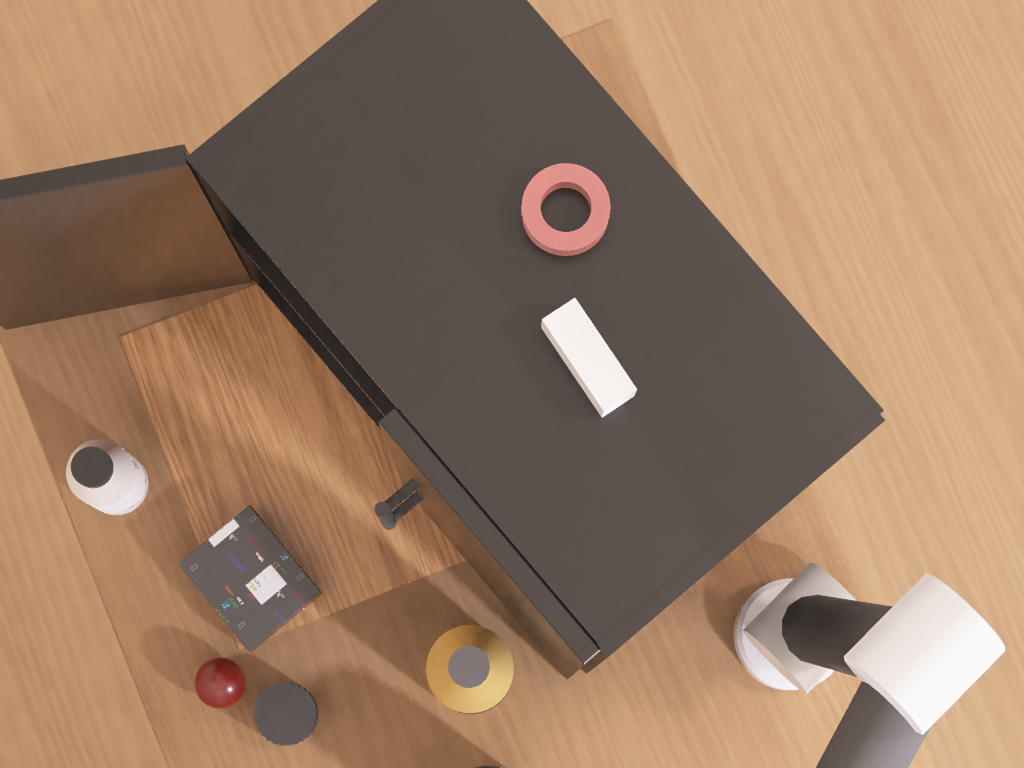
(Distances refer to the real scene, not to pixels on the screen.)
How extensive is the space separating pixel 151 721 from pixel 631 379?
0.607 m

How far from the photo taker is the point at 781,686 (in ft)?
6.824

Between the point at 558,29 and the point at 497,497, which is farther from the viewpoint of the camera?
the point at 558,29

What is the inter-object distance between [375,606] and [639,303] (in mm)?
511

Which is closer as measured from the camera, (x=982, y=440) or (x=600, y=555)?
(x=600, y=555)

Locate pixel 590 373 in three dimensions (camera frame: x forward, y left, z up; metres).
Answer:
(1.660, -0.048, 0.006)

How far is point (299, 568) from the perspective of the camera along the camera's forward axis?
2.090m

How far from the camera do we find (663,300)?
1700 millimetres

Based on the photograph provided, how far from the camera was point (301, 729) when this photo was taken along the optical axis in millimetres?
2080

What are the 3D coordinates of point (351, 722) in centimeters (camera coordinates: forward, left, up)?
(210.7, 12.5, -26.4)

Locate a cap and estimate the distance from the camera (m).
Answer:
[286, 714], 2.081 m

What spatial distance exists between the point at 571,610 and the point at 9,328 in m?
0.663

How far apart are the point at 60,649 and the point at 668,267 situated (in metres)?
1.316

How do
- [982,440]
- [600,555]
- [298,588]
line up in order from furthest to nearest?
1. [982,440]
2. [298,588]
3. [600,555]

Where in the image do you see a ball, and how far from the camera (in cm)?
(220, 683), 207.1 cm

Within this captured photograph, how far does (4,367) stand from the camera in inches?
113.15

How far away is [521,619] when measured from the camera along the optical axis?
201.4 centimetres

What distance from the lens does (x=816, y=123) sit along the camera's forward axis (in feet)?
9.551

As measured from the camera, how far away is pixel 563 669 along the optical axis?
2.014m
